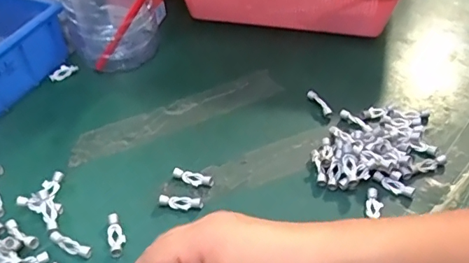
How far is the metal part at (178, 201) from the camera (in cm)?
41.3
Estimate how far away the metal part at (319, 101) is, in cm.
49.1
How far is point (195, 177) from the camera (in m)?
0.428
